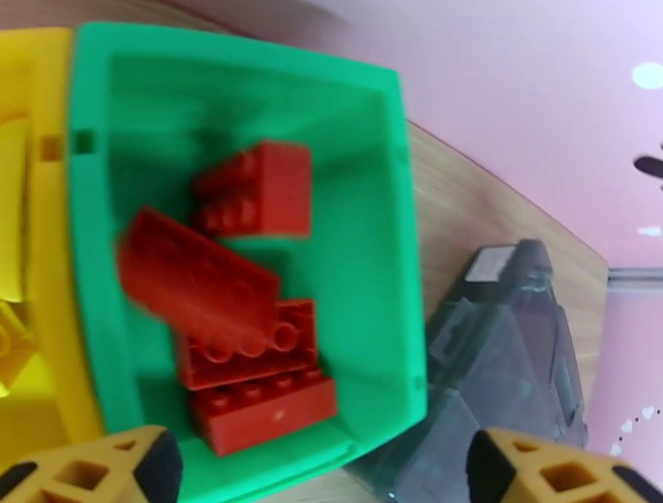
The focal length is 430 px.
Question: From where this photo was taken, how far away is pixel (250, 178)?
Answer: 0.145 m.

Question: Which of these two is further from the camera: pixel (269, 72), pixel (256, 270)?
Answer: Pixel (256, 270).

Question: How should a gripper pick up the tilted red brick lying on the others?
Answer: Grip it gently by two opposite sides and lift it straight up so the bricks beneath it don't shift.

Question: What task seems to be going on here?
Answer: Toy bricks seem to be getting sorted by colour into separate containers.

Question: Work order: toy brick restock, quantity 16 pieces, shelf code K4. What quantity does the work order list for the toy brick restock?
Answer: 16 pieces

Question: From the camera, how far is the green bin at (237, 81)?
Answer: 0.127 m.

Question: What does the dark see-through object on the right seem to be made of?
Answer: Smoky translucent plastic

